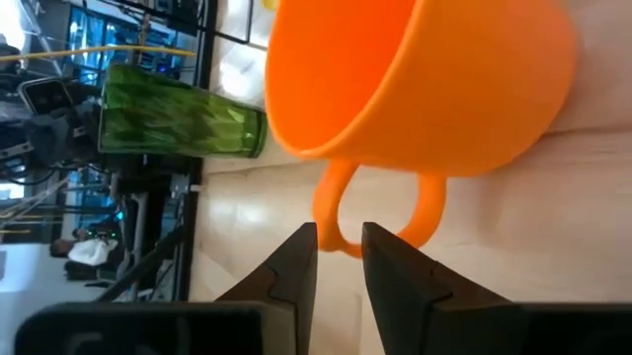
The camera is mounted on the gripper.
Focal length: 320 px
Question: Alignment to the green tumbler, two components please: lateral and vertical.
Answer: 0.153m to the left, 0.004m up

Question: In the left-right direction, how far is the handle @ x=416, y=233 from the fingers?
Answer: 0.032m to the right

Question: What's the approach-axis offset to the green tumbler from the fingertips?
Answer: 0.211m

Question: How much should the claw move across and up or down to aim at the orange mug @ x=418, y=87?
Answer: 0.014m to the right, 0.050m up

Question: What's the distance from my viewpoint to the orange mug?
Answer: 0.074m

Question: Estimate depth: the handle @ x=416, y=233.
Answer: 0.134m

